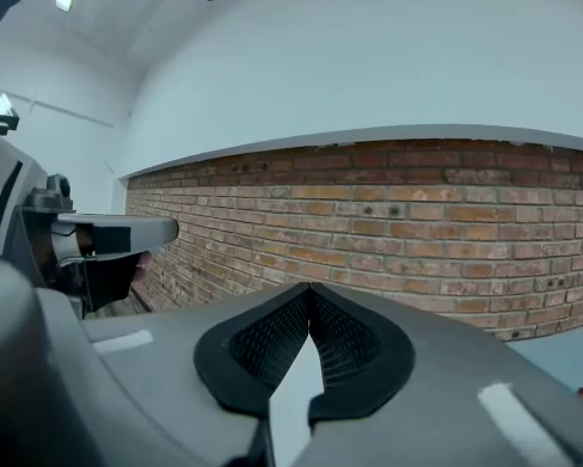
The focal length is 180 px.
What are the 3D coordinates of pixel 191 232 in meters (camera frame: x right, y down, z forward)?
(-0.608, 0.007, 1.053)

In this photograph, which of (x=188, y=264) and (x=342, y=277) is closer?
(x=342, y=277)

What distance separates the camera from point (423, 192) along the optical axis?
0.455m

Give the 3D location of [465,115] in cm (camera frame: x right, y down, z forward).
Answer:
(42.9, -27.6, 26.2)

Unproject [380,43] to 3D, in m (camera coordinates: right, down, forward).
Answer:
(0.268, -0.586, 0.328)

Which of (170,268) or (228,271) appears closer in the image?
(228,271)

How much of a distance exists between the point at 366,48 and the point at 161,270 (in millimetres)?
1835

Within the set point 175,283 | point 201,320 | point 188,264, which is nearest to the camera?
point 201,320

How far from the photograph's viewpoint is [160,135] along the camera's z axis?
1.038 meters

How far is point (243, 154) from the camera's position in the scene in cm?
79.9

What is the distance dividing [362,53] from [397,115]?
0.874 ft

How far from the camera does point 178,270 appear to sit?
1170 mm

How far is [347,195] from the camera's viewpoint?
57.9 centimetres

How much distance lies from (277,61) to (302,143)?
38.3 cm

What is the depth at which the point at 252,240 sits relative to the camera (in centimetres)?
80.1

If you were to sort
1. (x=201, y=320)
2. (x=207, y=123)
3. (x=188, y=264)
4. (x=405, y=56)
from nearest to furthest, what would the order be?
(x=201, y=320), (x=405, y=56), (x=207, y=123), (x=188, y=264)

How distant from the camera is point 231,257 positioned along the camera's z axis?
0.881 meters

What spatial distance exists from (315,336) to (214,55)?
1.388m

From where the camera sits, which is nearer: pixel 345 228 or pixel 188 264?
pixel 345 228

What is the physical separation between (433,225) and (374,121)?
357 millimetres

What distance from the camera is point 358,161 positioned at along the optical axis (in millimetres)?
545

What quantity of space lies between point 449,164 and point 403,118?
22.5 centimetres

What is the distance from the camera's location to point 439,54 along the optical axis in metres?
0.250
